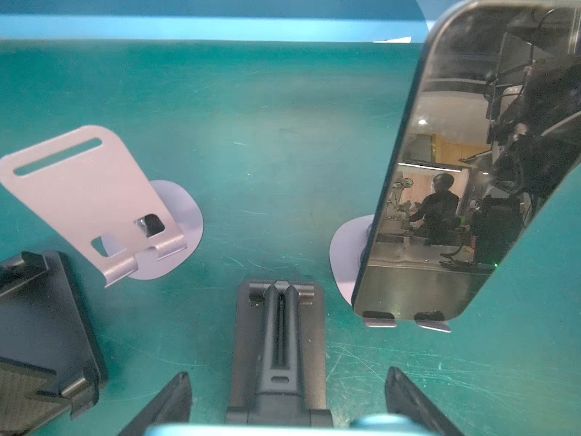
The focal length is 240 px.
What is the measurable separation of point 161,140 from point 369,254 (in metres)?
0.230

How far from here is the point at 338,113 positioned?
0.278 meters

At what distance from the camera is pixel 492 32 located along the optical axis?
0.261ft

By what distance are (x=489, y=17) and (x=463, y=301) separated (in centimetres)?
13.1

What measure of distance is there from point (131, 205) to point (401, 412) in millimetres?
164

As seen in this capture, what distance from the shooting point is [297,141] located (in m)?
0.261

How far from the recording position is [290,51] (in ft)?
1.015

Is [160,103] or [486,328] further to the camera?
[160,103]

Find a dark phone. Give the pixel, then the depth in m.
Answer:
(489, 162), 0.100 m

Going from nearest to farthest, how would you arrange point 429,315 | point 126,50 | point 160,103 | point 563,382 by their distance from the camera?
point 429,315
point 563,382
point 160,103
point 126,50

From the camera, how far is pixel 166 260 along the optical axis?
20.5cm

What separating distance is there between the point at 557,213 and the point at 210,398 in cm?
35.3

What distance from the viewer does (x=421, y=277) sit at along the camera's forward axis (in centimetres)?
13.9

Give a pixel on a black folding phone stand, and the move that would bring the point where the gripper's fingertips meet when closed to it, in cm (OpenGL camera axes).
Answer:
[278, 340], offset (-0.5, -1.8, -6.9)

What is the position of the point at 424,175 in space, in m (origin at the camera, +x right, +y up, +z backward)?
(0.056, 0.016, -0.106)

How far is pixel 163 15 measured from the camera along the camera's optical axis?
0.923ft

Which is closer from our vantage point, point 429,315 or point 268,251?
point 429,315

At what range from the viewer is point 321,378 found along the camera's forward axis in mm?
174

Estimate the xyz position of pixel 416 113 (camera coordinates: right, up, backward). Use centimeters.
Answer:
(4.6, 3.5, -9.3)
